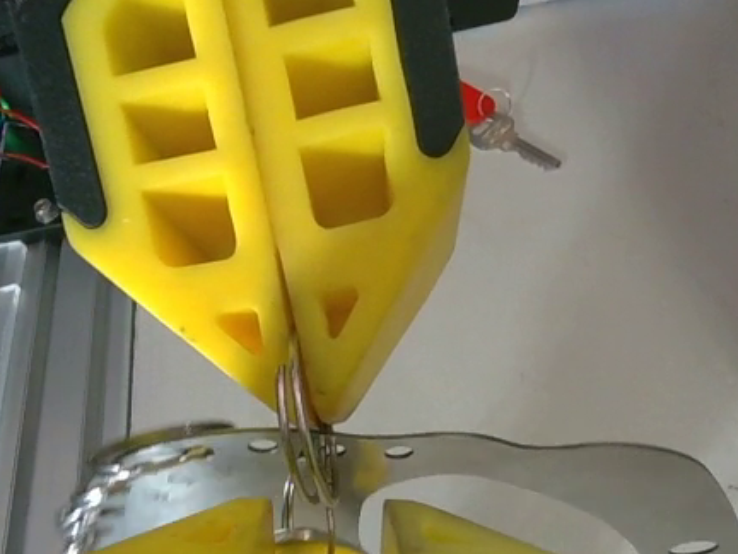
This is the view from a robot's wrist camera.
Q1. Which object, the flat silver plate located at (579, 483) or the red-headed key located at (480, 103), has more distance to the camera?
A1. The red-headed key.

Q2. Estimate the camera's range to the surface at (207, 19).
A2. 8.0 centimeters.

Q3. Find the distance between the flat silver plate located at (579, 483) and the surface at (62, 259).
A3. 30.4 centimeters.

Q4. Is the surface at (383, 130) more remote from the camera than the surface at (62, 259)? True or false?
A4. False.

